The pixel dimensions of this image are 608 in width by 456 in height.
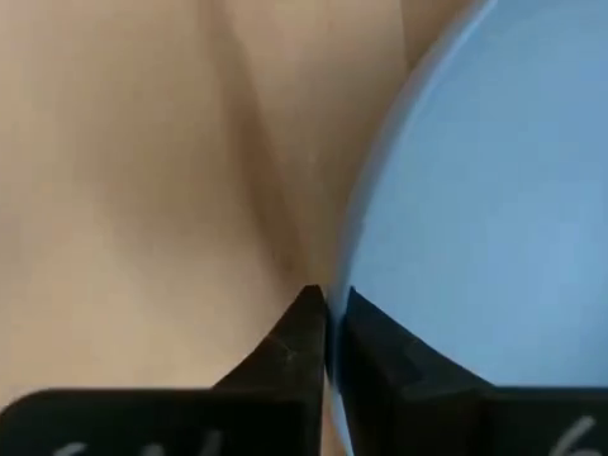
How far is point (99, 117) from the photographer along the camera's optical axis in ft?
0.305

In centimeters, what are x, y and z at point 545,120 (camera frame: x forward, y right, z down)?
(12.0, 7.0, -3.1)

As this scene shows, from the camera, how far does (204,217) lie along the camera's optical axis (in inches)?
4.34

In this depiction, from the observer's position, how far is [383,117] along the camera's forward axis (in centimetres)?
11.8

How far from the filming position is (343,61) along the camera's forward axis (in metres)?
0.108

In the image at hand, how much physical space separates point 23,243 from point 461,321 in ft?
0.430

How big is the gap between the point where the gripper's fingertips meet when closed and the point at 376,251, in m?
0.019

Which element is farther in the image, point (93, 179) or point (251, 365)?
point (93, 179)

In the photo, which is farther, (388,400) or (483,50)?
(483,50)

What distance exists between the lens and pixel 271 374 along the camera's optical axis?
0.201 ft

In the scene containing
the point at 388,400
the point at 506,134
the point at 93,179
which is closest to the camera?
the point at 388,400

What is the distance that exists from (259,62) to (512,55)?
0.066m

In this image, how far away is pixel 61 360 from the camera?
0.110m

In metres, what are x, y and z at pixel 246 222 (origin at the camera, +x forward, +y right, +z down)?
(0.115, -0.016, -0.002)

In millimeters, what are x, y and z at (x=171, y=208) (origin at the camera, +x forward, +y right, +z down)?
(106, -35, -5)

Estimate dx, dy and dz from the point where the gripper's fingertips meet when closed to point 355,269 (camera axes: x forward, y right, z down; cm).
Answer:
(0.3, 0.7, -0.8)

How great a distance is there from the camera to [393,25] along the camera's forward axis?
109mm

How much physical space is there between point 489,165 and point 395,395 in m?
0.085

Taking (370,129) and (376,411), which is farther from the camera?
(370,129)

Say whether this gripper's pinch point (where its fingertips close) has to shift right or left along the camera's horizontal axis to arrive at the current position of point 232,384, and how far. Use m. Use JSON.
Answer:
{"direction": "left", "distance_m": 0.018}

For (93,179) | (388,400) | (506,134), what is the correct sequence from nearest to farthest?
1. (388,400)
2. (93,179)
3. (506,134)

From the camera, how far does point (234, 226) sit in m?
0.114

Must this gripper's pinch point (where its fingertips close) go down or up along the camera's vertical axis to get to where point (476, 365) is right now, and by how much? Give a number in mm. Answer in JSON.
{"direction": "down", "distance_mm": 29}

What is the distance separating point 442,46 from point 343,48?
0.026m

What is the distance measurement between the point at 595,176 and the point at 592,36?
1.75 inches

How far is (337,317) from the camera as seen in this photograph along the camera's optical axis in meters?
0.089
